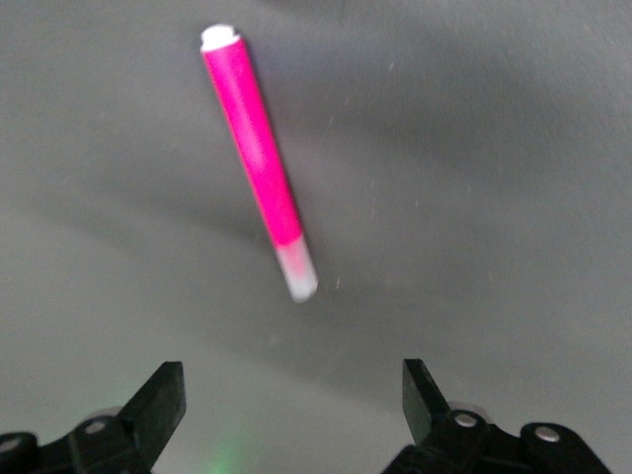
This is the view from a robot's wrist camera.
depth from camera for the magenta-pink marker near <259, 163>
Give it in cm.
16.6 cm
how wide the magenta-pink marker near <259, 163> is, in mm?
17 mm
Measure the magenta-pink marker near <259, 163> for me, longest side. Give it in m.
0.142 m
